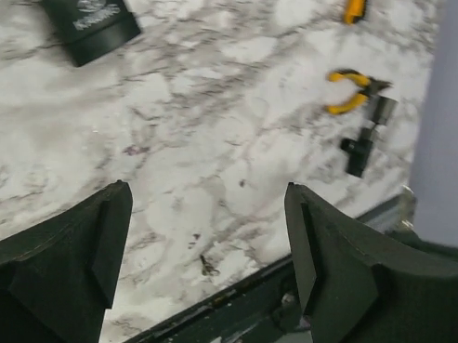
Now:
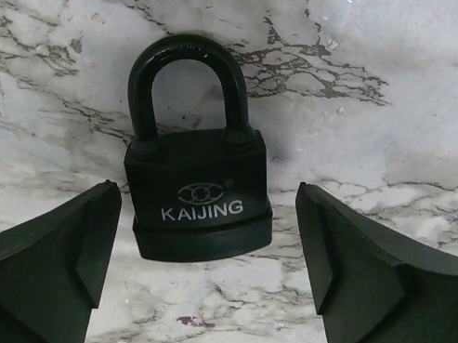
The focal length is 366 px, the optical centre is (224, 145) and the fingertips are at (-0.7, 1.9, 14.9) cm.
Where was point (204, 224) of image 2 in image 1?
[102, 25]
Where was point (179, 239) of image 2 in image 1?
[93, 39]
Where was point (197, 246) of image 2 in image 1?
[105, 41]
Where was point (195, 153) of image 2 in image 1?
out of view
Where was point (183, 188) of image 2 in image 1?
[79, 1]
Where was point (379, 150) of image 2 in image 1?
out of view
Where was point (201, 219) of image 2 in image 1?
[98, 22]
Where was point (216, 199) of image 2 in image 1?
[103, 5]
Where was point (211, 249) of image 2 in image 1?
[113, 41]
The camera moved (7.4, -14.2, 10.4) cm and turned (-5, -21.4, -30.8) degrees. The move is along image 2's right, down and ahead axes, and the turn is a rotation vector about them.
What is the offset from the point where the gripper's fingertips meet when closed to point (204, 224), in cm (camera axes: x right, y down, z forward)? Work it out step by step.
Match in image 1: (102, 25)
Lens distortion: small
With the camera's turn undone = (102, 25) rotated by (5, 21.4, 30.8) degrees = (323, -18)
Shift in y = -18 − 224 = -242 px
Pixels from centre = -18 − 145 = -163 px
Depth = (focal length × move down − pixels from centre × move ahead) / shift = (366 × (-14.2) − (-163) × 10.4) / (-242) = (-5197.2 − (-1695.2)) / (-242) = -3502 / (-242) = 14.5 cm
Right of the camera = (x − centre x) × depth / focal length = (204 − 224) × 14.5 / 366 = -0.8 cm
Down from the camera = (y − centre y) × depth / focal length = (224 − 145) × 14.5 / 366 = 3.1 cm
Offset = (right, down, depth) − fingertips = (-0.8, 3.1, 14.5) − (-0.7, 1.9, 14.9) = (-0.1, 1.2, -0.4) cm
If I closed now, would that point be between the fingertips? yes
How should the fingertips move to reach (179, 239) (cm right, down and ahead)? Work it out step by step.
Match in image 1: (93, 39)
Lens distortion: small
With the camera's turn undone = (93, 39) rotated by (5, 21.4, 30.8) degrees = (307, -9)
Shift in y = -9 − 239 = -248 px
Pixels from centre = -9 − 145 = -154 px
Depth = (focal length × move down − pixels from centre × move ahead) / shift = (366 × (-14.2) − (-154) × 10.4) / (-248) = (-5197.2 − (-1601.6)) / (-248) = -3595.6 / (-248) = 14.5 cm
Right of the camera = (x − centre x) × depth / focal length = (179 − 224) × 14.5 / 366 = -1.8 cm
Down from the camera = (y − centre y) × depth / focal length = (239 − 145) × 14.5 / 366 = 3.7 cm
Offset = (right, down, depth) − fingertips = (-1.8, 3.7, 14.5) − (-0.7, 1.9, 14.9) = (-1.1, 1.8, -0.4) cm
If I closed now, would that point be between the fingertips? yes
